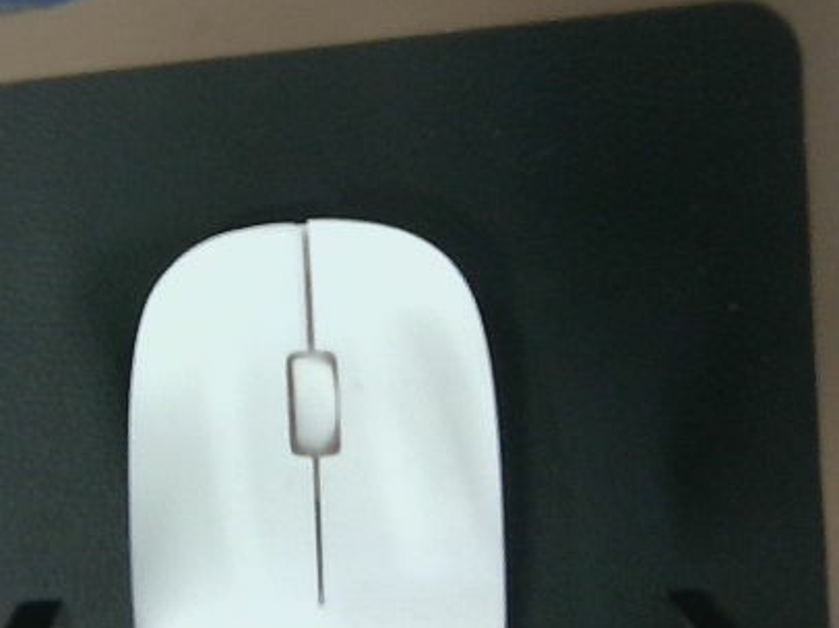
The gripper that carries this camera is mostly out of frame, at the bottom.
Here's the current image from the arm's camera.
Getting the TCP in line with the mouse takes 7 millimetres left and 14 millimetres up.
